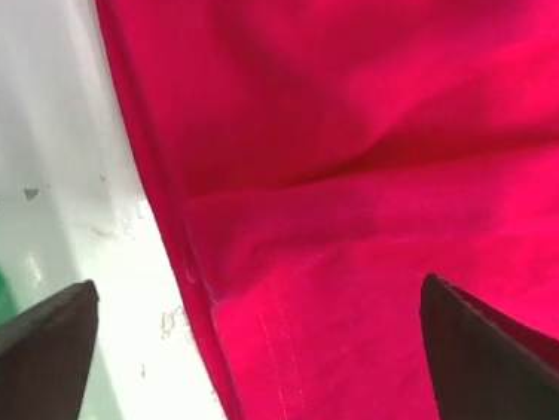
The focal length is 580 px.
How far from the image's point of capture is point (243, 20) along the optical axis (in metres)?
0.15

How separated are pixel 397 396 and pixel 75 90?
152 mm

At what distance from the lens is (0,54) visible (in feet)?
0.50

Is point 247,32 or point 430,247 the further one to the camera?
point 430,247

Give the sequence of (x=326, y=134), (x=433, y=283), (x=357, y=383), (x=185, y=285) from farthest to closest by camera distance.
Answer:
(x=357, y=383) > (x=185, y=285) > (x=326, y=134) > (x=433, y=283)

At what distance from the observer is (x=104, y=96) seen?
0.527 ft

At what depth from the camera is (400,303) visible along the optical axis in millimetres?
197

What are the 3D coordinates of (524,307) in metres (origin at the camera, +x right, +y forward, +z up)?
(0.086, 0.206, -0.034)

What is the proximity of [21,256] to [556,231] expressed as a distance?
17.3 cm

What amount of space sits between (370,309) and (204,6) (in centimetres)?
10.9

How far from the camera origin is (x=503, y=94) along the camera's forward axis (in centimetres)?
17.3

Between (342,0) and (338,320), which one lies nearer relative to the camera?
(342,0)

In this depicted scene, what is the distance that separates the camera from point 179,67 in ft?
0.51

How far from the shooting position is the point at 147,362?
0.651 feet

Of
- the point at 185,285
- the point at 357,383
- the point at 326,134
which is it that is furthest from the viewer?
the point at 357,383

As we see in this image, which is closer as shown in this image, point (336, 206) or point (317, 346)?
point (336, 206)

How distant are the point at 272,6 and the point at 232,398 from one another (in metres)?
0.13

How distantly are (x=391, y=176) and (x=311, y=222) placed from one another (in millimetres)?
26

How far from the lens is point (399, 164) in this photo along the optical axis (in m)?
0.17

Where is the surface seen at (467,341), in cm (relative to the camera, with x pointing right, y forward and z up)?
(3.7, 11.6, -2.6)

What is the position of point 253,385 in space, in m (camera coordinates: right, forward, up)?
(-0.009, 0.195, -0.059)

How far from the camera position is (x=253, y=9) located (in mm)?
150

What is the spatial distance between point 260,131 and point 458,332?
75mm
